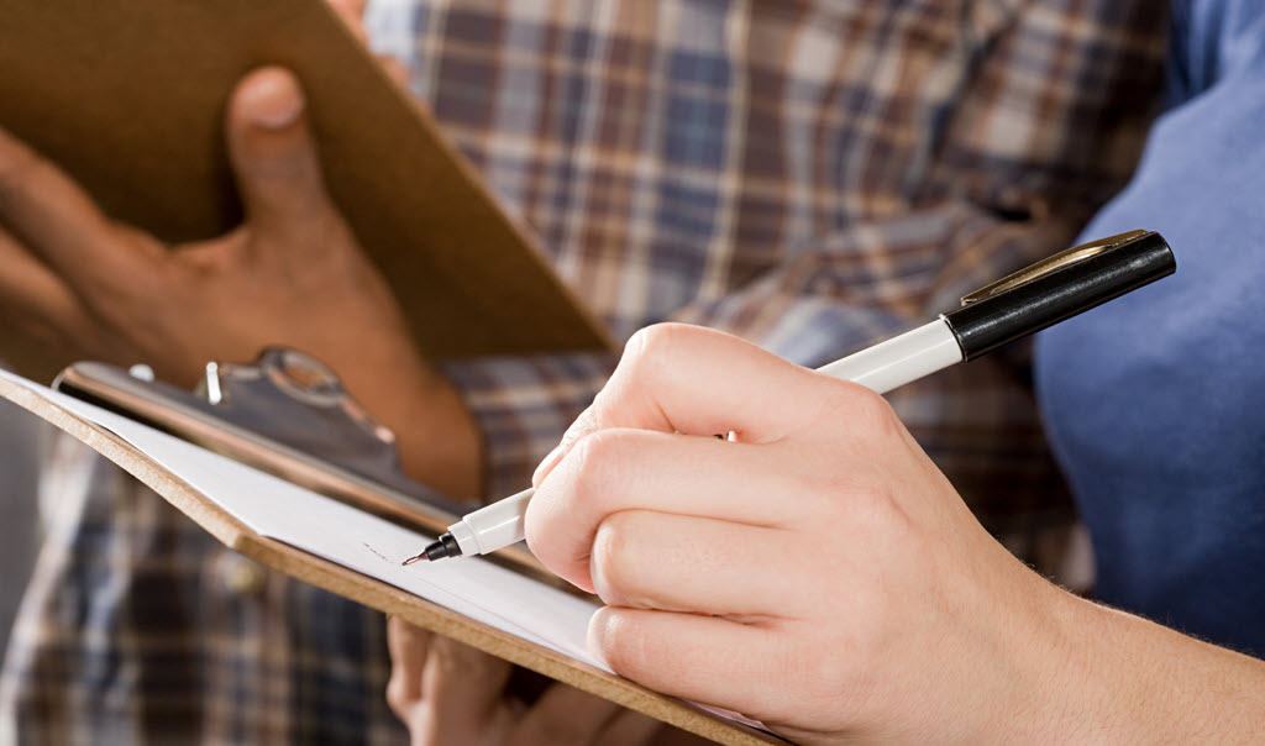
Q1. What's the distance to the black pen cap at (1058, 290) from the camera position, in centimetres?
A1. 27 cm

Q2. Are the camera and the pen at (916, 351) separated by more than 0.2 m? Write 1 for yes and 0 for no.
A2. 1

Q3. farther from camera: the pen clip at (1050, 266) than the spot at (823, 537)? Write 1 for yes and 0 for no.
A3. 1

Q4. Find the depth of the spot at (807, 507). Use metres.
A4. 0.24 m

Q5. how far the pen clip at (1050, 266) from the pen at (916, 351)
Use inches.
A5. 1 in

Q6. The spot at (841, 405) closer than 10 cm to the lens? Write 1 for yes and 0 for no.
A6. 0

